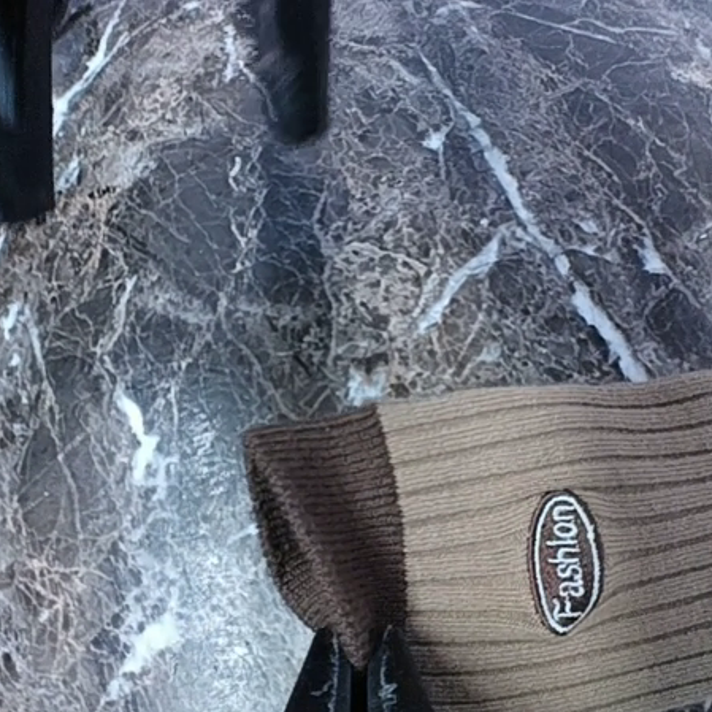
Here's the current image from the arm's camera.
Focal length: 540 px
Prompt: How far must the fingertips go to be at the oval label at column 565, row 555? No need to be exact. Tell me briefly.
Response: It's 4 centimeters.

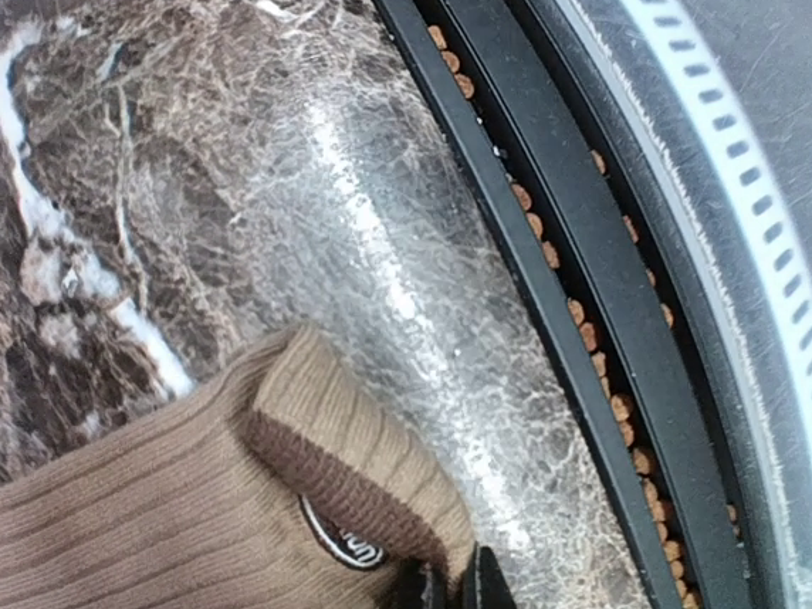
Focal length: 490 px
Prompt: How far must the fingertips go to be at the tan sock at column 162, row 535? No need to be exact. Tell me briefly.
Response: It's 6 centimeters.

